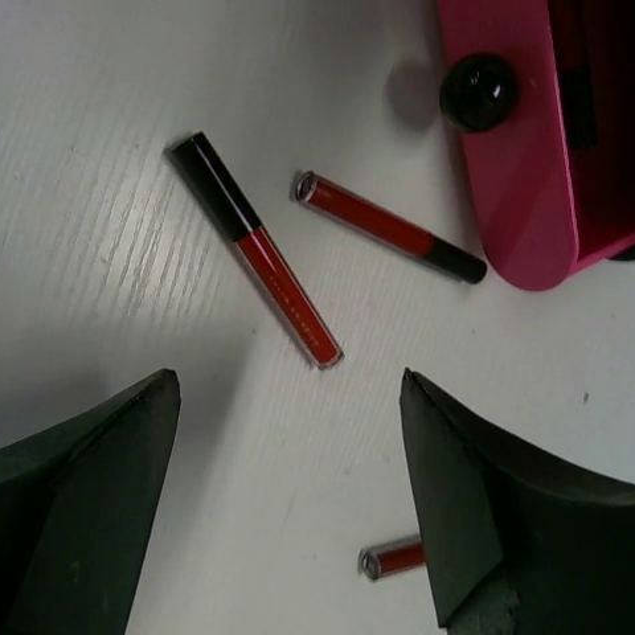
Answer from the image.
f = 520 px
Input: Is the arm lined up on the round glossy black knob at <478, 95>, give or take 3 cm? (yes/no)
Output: no
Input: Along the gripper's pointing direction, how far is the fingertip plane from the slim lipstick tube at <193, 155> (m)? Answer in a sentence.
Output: Along the tool axis, the slim lipstick tube at <193, 155> sits beyond the tool tip by 0.078 m.
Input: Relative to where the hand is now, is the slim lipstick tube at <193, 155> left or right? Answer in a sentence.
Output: To reach the slim lipstick tube at <193, 155>, the hand has to go left.
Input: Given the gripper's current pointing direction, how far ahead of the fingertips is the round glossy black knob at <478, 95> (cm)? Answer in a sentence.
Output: The forward distance from the fingertips along the approach axis to the round glossy black knob at <478, 95> is 11.5 cm.
